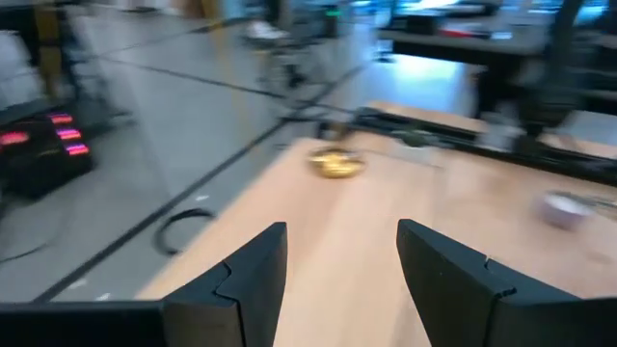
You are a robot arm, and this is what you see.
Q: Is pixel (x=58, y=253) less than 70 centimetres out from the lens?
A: nope
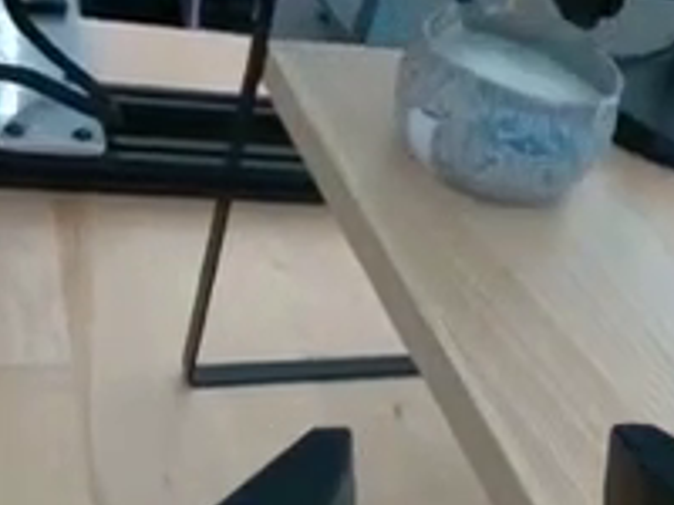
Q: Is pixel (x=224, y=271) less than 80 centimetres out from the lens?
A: yep
